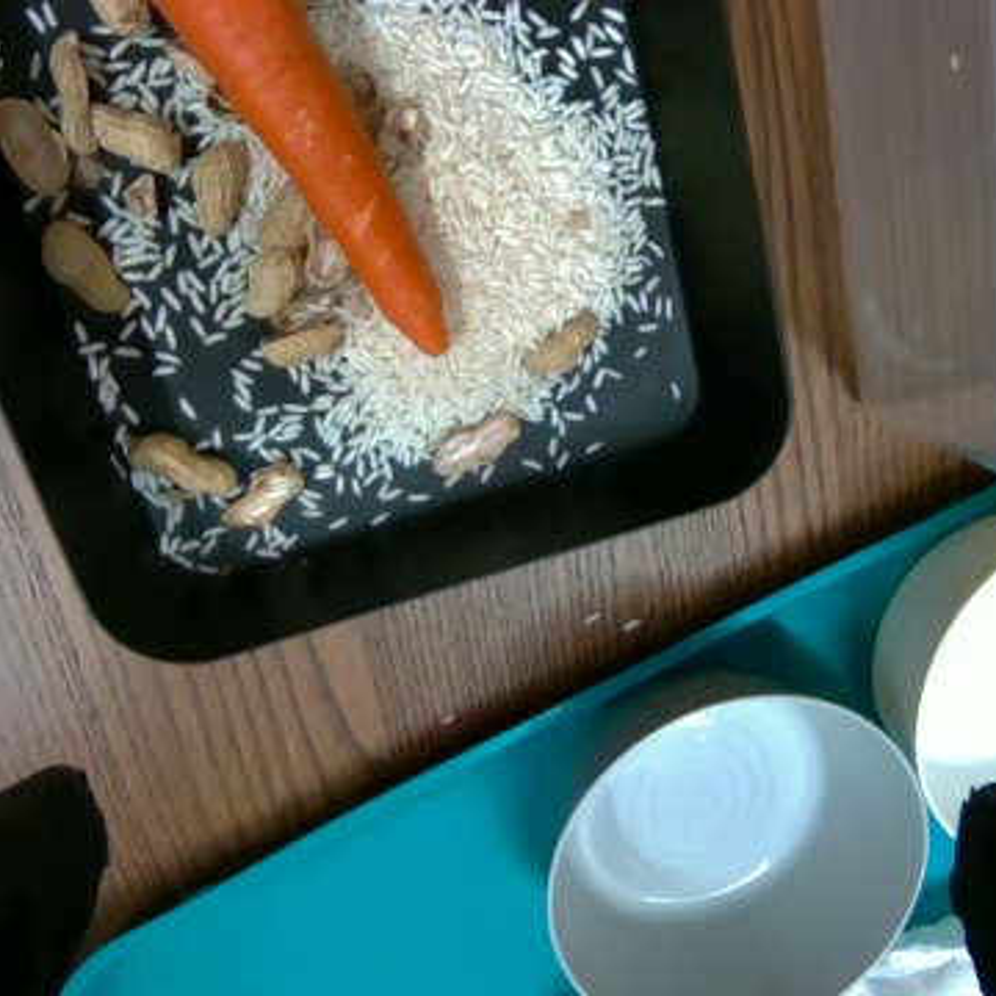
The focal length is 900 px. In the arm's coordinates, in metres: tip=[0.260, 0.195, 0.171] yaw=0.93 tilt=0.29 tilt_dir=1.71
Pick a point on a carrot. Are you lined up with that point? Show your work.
Carrot: pixel (341, 175)
Spot straight below the gripper: (405, 465)
Error right in the picture ≈ -0.015 m
Error up in the picture ≈ 0.076 m
Picture right, in the arm's axes = (cos(yaw), sin(yaw)) = (cos(0.93), sin(0.93)) = (0.598, 0.802)
Picture up, in the arm's axes = (-sin(yaw), cos(yaw)) = (-0.802, 0.598)
Move = error right · picture right + error up · picture up = -0.015 · (0.598, 0.802) + 0.076 · (-0.802, 0.598) = (-0.070, 0.033) m
Target = tip + move = (0.260, 0.195) + (-0.070, 0.033) = (0.190, 0.228) m
Length of the move = √((-0.070)² + 0.033²) = 0.077 m
Lined up (within 0.02 m)? 0.077 ≥ 0.02, so no
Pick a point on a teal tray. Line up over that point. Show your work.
Teal tray: pixel (397, 903)
Spot straight below the gripper: (405, 465)
Error right in the picture ≈ -0.007 m
Error up in the picture ≈ -0.151 m
Picture right, in the arm's axes = (cos(yaw), sin(yaw)) = (cos(0.93), sin(0.93)) = (0.598, 0.802)
Picture up, in the arm's axes = (-sin(yaw), cos(yaw)) = (-0.802, 0.598)
Move = error right · picture right + error up · picture up = -0.007 · (0.598, 0.802) + (-0.151) · (-0.802, 0.598) = (0.117, -0.096) m
Target = tip + move = (0.260, 0.195) + (0.117, -0.096) = (0.377, 0.099) m
Length of the move = √(0.117² + (-0.096)²) = 0.151 m
Lined up before the move (within 0.02 m)? 0.151 ≥ 0.02, so no
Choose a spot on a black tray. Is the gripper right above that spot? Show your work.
Black tray: pixel (186, 618)
Spot straight below the gripper: (405, 465)
Error right in the picture ≈ -0.061 m
Error up in the picture ≈ -0.037 m
Picture right, in the arm's axes = (cos(yaw), sin(yaw)) = (cos(0.93), sin(0.93)) = (0.598, 0.802)
Picture up, in the arm's axes = (-sin(yaw), cos(yaw)) = (-0.802, 0.598)
Move = error right · picture right + error up · picture up = -0.061 · (0.598, 0.802) + (-0.037) · (-0.802, 0.598) = (-0.007, -0.071) m
Target = tip + move = (0.260, 0.195) + (-0.007, -0.071) = (0.253, 0.124) m
Length of the move = √((-0.007)² + (-0.071)²) = 0.071 m
Lined up (within 0.02 m)? 0.071 ≥ 0.02, so no
